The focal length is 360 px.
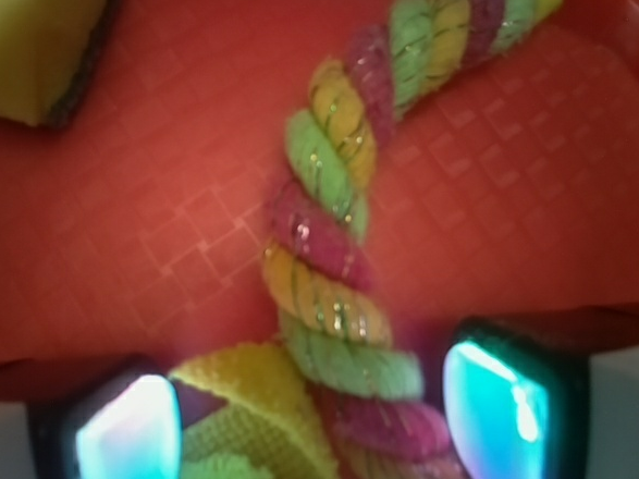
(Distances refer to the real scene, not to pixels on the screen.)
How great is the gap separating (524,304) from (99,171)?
103mm

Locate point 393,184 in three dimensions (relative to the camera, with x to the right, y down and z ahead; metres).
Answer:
(0.017, -0.013, 0.082)

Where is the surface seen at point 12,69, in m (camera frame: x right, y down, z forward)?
(-0.065, -0.036, 0.068)

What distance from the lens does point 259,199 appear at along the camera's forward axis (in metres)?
0.084

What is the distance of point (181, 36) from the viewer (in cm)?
8.6

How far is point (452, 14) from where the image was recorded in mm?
75

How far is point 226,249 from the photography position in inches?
3.21

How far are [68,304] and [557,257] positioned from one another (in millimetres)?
115

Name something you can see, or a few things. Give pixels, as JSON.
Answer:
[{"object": "multicolored rope", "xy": [348, 254]}]

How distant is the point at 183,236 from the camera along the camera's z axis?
0.081m

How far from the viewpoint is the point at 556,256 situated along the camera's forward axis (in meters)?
0.086

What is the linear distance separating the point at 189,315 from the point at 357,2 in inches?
3.46

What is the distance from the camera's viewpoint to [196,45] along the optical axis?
86 mm

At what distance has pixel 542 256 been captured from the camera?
8.6 cm

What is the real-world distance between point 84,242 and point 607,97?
0.139 m
